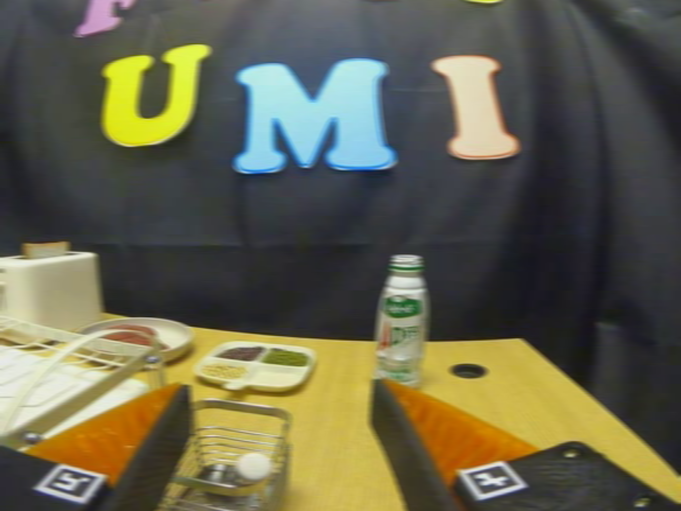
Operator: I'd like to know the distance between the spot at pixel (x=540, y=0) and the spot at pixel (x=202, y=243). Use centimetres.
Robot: 114.2 centimetres
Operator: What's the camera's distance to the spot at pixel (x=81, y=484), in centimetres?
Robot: 5.8 centimetres
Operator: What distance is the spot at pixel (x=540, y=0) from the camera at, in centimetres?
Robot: 68.0 centimetres
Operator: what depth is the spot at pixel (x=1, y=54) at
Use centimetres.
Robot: 66.5 centimetres
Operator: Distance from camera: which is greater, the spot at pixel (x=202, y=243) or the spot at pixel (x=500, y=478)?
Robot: The spot at pixel (x=202, y=243)
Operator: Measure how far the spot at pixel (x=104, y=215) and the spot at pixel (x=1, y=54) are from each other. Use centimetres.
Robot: 78.9 centimetres
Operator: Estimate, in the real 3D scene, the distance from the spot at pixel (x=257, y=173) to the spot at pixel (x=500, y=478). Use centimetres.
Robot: 79.9 centimetres
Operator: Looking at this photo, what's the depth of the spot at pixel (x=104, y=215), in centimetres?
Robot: 80.0 centimetres
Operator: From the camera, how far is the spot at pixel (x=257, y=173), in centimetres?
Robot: 79.3 centimetres
